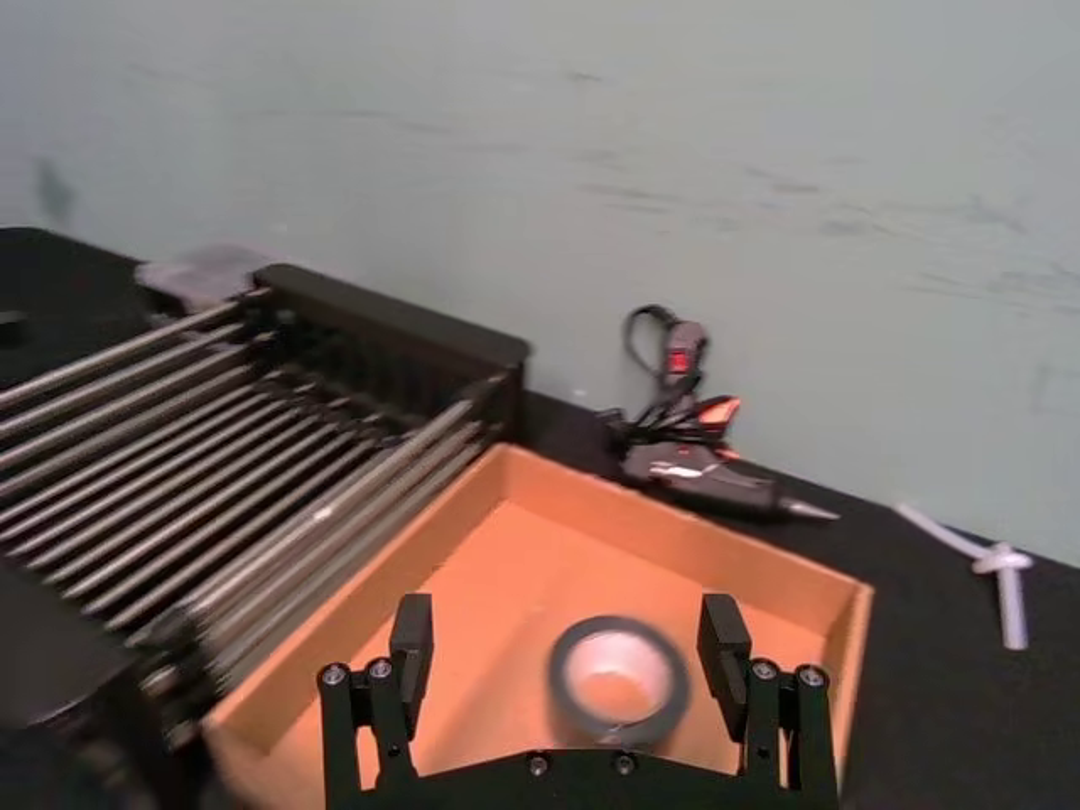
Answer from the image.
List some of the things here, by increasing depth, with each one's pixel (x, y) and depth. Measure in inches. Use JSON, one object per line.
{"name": "gray tape roll", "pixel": [631, 648], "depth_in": 11.3}
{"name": "white plastic stick", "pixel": [1001, 559], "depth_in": 13.9}
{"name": "orange box", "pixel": [523, 547], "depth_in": 14.5}
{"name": "metal roller conveyor", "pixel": [191, 490], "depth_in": 14.7}
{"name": "black soldering iron", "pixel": [677, 444], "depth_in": 15.8}

